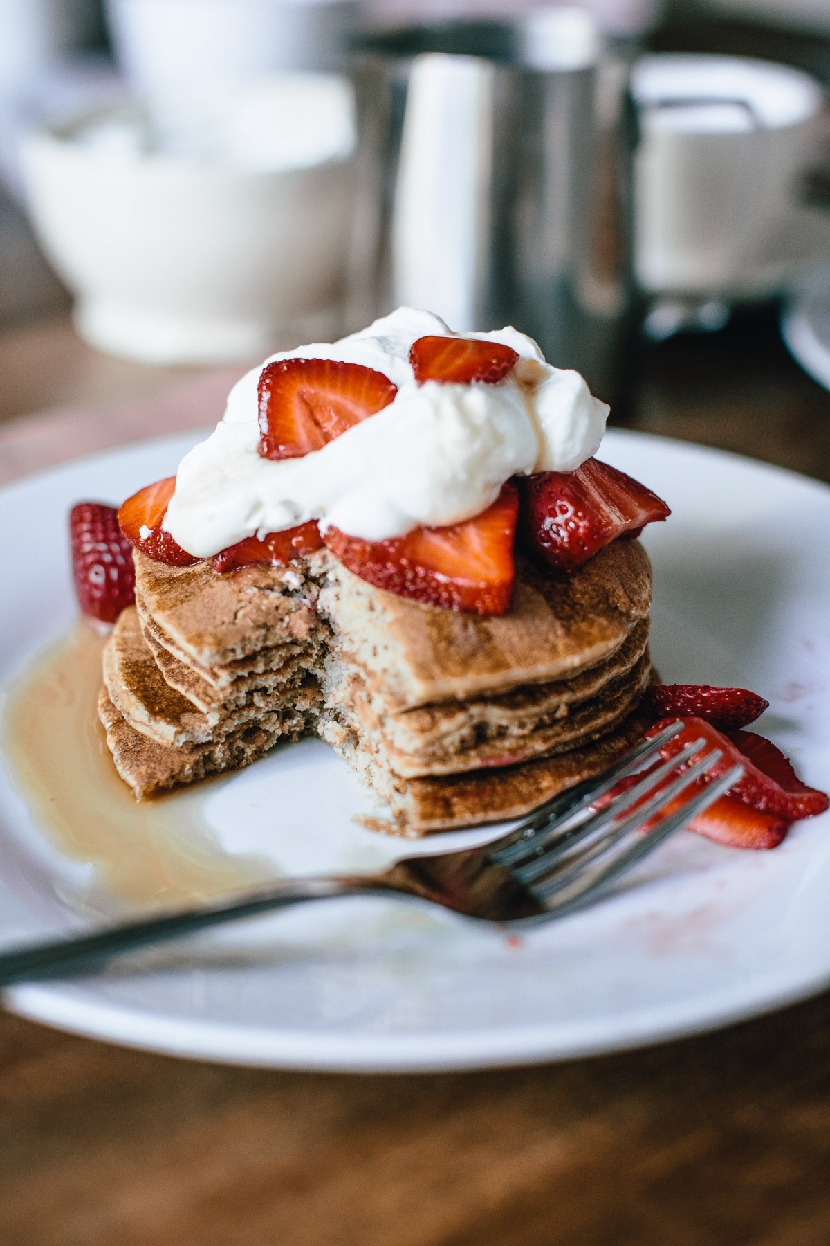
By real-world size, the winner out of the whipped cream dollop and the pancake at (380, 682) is the pancake.
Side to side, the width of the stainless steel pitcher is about 0.080 m.
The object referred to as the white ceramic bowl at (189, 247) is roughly 0.098 m long.
